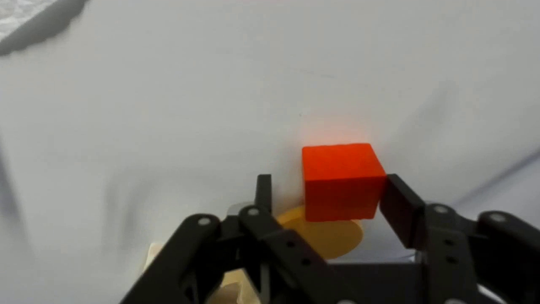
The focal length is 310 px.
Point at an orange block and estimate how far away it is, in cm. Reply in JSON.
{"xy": [344, 182], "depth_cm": 15.5}
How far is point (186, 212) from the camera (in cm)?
22.7
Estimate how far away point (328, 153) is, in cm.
17.1
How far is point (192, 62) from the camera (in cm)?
13.9
